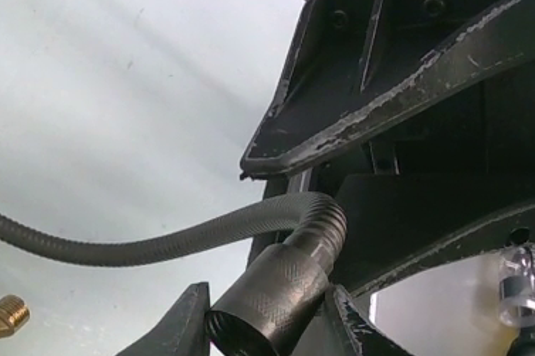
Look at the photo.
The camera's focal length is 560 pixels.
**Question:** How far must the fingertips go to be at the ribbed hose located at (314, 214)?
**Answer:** 0.9 inches

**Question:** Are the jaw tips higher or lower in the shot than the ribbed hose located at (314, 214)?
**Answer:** lower

